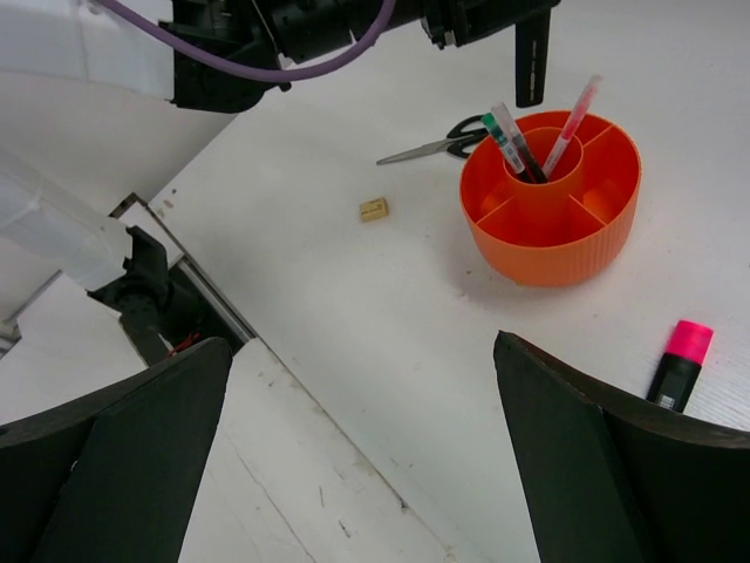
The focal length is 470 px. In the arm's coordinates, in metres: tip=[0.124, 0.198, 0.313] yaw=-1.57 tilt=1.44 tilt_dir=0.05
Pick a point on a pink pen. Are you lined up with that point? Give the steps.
Pink pen: pixel (581, 106)
Spot straight below the gripper: (500, 481)
Gap right in the picture ≈ 0.119 m
Gap up in the picture ≈ 0.232 m
Picture right, in the arm's axes = (cos(yaw), sin(yaw)) = (cos(-1.57), sin(-1.57)) = (0.001, -1.000)
Picture up, in the arm's axes = (-sin(yaw), cos(yaw)) = (1.000, 0.001)
Move = gap right × picture right + gap up × picture up = 0.119 × (0.001, -1.000) + 0.232 × (1.000, 0.001) = (0.232, -0.119) m
Goal = tip + move = (0.124, 0.198) + (0.232, -0.119) = (0.356, 0.079) m
Length of the move = √(0.232² + (-0.119)²) = 0.261 m
Lined up (within 0.02 m)? 0.261 ≥ 0.02, so no
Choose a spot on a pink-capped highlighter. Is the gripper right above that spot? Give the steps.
Pink-capped highlighter: pixel (677, 370)
Spot straight below the gripper: (500, 481)
Gap right in the picture ≈ 0.151 m
Gap up in the picture ≈ 0.069 m
Picture right, in the arm's axes = (cos(yaw), sin(yaw)) = (cos(-1.57), sin(-1.57)) = (0.001, -1.000)
Picture up, in the arm's axes = (-sin(yaw), cos(yaw)) = (1.000, 0.001)
Move = gap right × picture right + gap up × picture up = 0.151 × (0.001, -1.000) + 0.069 × (1.000, 0.001) = (0.069, -0.151) m
Goal = tip + move = (0.124, 0.198) + (0.069, -0.151) = (0.193, 0.047) m
Length of the move = √(0.069² + (-0.151)²) = 0.166 m
Lined up (within 0.02 m)? 0.166 ≥ 0.02, so no
